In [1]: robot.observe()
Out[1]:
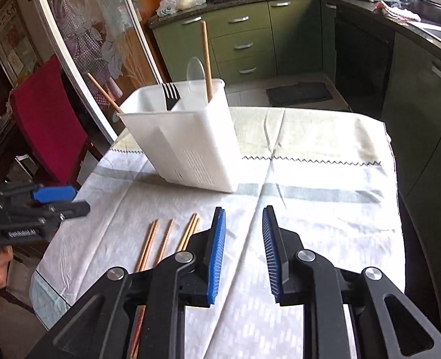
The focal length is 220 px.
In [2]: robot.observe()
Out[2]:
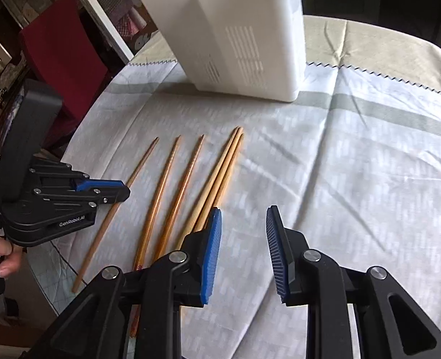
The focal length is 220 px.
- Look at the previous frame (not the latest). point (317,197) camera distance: 29.3 cm
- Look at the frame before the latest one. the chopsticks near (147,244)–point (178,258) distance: 26.2 cm
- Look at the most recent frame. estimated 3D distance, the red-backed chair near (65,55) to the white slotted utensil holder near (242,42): 104.4 cm
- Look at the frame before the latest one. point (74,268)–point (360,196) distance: 49.2 cm
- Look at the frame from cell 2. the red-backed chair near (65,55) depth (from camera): 73.1 cm
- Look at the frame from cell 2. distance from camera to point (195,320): 16.4 cm
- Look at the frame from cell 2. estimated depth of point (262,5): 12.0 cm
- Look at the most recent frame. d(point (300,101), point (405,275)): 19.8 cm
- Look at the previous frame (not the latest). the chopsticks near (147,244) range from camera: 31.8 cm
